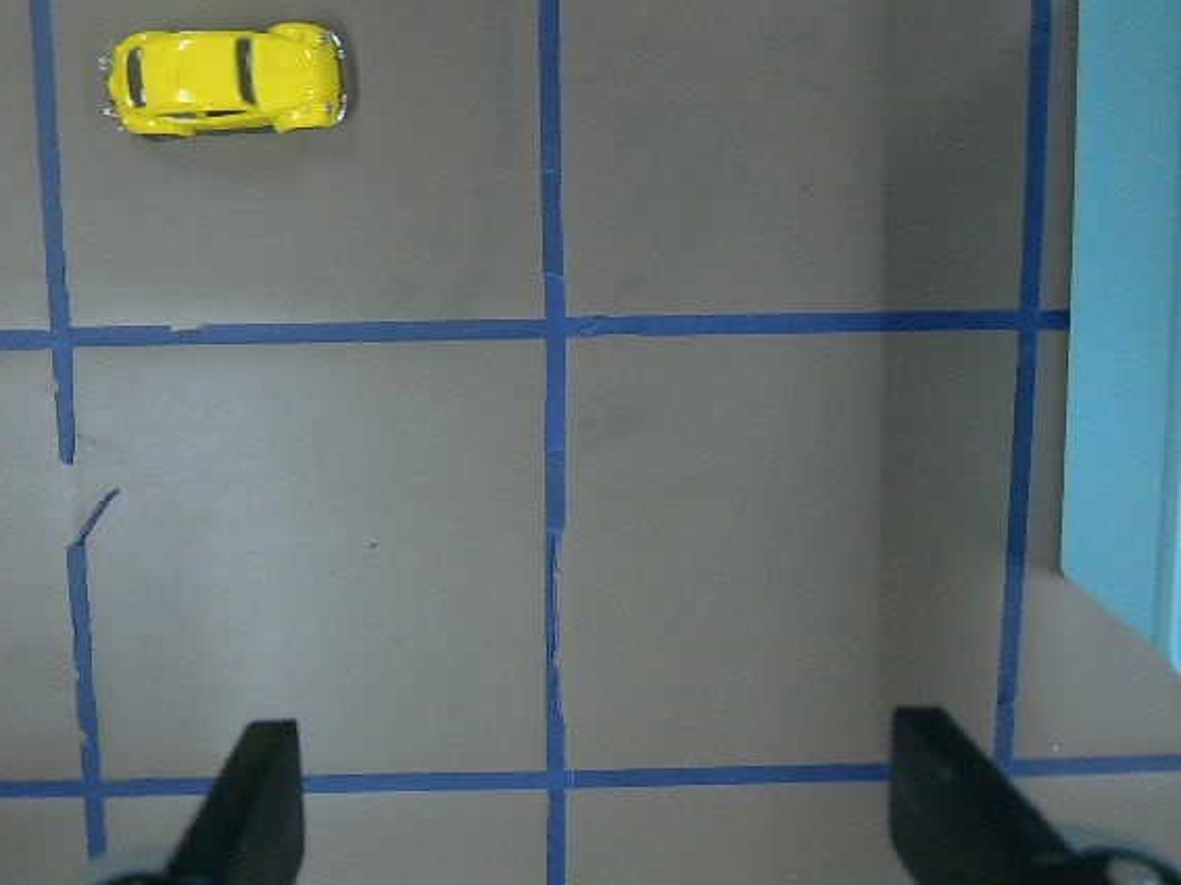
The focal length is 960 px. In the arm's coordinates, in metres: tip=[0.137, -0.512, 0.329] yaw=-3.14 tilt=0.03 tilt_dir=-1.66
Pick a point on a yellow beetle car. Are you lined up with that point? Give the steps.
Yellow beetle car: at (243, 80)
Spot straight below the gripper: (542, 455)
Error right in the image ≈ -0.134 m
Error up in the image ≈ 0.179 m
Image right, in the arm's axes = (cos(yaw), sin(yaw)) = (cos(-3.14), sin(-3.14)) = (-1.000, -0.002)
Image up, in the arm's axes = (-sin(yaw), cos(yaw)) = (0.002, -1.000)
Move = error right * image right + error up * image up = -0.134 * (-1.000, -0.002) + 0.179 * (0.002, -1.000) = (0.134, -0.179) m
Target = tip + move = (0.137, -0.512) + (0.134, -0.179) = (0.271, -0.691) m
Length of the move = sqrt(0.134^2 + (-0.179)^2) = 0.224 m
Lined up (within 0.02 m)? 0.224 >= 0.02, so no
